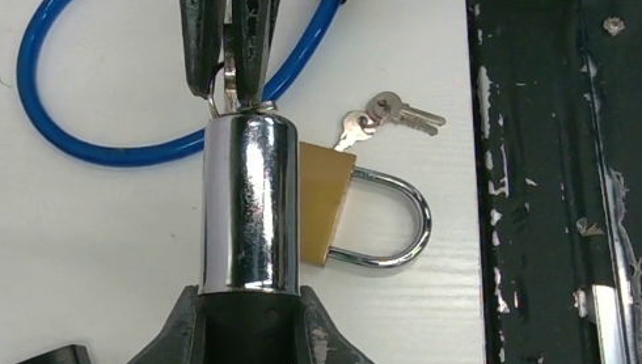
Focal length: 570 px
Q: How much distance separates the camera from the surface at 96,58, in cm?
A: Approximately 37.5 centimetres.
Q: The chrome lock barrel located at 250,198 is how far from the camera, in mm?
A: That's 117 millimetres.
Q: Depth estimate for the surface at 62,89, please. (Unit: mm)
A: About 367 millimetres.
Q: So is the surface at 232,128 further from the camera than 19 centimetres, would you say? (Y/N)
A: N
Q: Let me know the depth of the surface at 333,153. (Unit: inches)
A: Around 12.7 inches.
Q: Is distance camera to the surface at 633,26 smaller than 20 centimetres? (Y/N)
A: N
